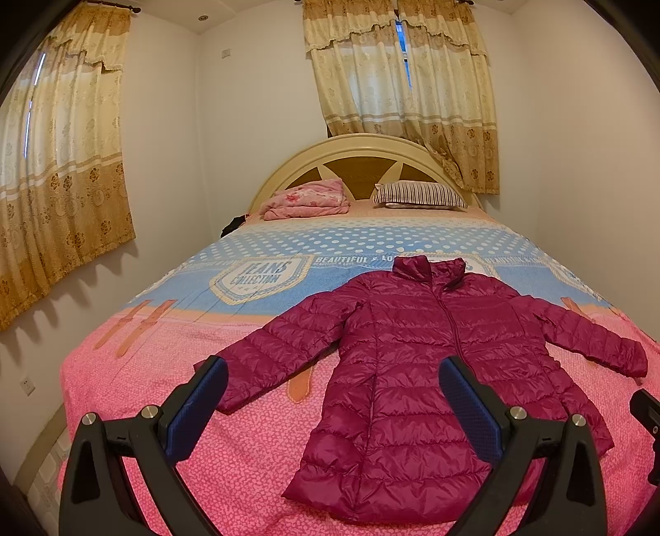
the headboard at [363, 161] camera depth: 1.81 m
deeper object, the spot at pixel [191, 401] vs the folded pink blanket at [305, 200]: The folded pink blanket at [305, 200]
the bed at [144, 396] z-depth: 0.34 m
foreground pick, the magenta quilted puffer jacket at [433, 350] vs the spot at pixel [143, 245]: The magenta quilted puffer jacket at [433, 350]
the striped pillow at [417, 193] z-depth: 1.57 m
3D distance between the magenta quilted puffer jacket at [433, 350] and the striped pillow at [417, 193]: 1.44 m
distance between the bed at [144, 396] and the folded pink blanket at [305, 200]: 1.45 m
